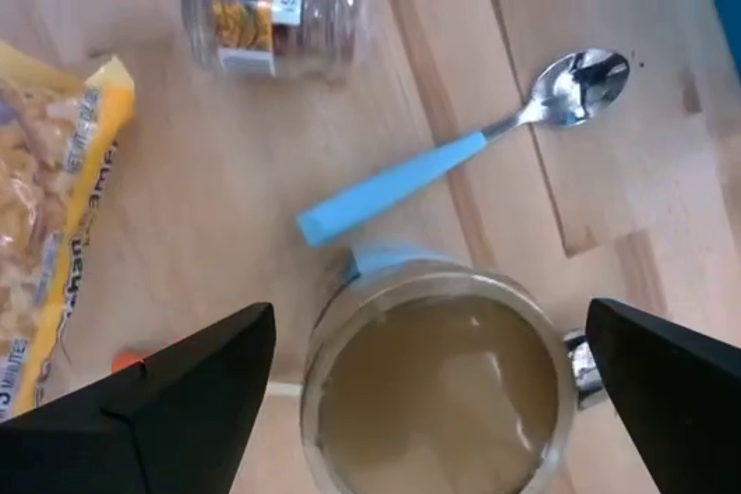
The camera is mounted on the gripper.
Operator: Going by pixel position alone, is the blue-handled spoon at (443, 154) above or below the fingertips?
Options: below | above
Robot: above
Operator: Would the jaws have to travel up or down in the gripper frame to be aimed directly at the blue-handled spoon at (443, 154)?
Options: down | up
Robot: up
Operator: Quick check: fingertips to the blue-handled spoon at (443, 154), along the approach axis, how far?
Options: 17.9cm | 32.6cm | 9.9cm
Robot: 9.9cm
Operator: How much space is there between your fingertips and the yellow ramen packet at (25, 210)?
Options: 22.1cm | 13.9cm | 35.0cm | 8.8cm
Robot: 13.9cm
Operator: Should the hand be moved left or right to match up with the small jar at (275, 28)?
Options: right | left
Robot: left
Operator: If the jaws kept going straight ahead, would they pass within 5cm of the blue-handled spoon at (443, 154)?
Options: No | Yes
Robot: Yes
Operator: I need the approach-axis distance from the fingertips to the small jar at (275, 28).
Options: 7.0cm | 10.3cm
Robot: 7.0cm
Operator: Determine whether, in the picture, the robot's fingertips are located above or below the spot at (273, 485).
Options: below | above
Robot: above
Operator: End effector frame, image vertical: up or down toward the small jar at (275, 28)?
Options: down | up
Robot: up
